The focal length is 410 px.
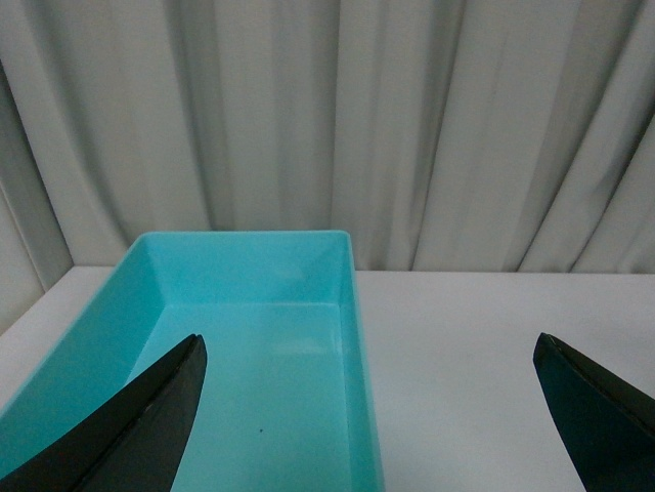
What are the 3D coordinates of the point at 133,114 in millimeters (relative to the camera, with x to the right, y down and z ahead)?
(-224, -159, 469)

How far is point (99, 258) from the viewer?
59.1 centimetres

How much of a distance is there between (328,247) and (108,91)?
1.011 ft

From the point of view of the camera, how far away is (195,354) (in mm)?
94

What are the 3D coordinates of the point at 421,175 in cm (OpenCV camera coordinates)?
(11.9, -9.6, 51.8)

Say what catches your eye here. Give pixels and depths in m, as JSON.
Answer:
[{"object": "turquoise bin", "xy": [353, 309], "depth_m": 0.368}]

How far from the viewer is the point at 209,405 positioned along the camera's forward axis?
392mm

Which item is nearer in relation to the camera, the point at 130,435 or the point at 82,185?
the point at 130,435

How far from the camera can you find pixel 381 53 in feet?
1.413

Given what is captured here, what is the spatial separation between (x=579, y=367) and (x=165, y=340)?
45.8 cm

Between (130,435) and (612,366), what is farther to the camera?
(612,366)

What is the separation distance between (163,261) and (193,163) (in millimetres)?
125

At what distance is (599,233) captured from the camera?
0.555 m

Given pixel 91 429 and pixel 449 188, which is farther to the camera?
pixel 449 188

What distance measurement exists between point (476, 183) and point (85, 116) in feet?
1.574

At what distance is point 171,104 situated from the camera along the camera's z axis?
1.507 ft

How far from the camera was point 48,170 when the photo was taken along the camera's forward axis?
0.509 m

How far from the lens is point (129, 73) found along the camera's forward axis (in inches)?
17.45
